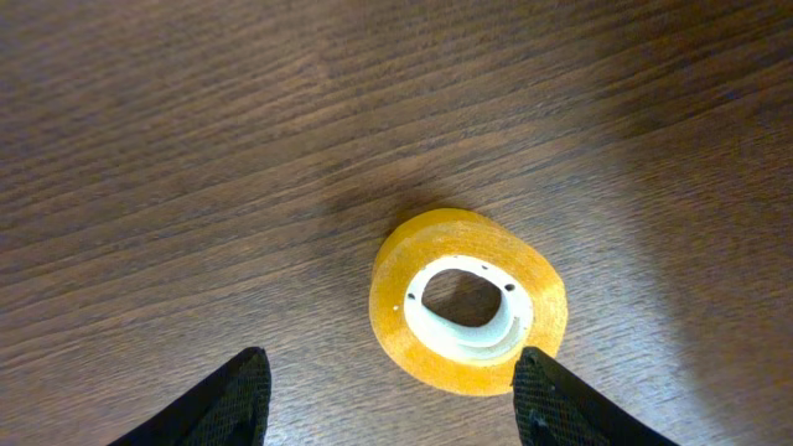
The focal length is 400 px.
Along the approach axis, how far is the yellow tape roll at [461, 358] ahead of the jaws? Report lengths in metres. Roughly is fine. Around 0.02m.
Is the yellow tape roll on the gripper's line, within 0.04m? Yes.
